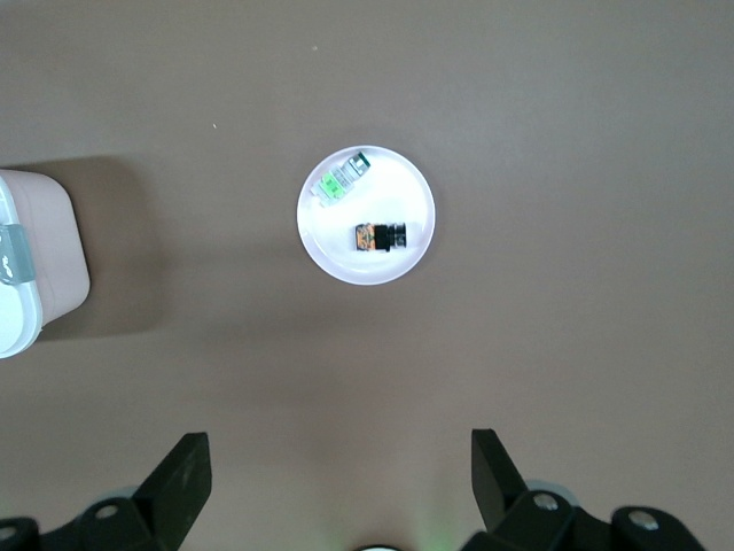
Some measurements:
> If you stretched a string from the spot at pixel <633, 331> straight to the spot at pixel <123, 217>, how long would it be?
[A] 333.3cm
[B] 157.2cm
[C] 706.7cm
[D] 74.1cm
[D]
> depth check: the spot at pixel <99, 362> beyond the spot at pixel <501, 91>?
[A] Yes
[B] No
[A]
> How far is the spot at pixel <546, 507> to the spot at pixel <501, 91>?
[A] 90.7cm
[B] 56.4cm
[B]
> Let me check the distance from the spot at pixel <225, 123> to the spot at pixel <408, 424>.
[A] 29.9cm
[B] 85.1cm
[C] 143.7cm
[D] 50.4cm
[D]
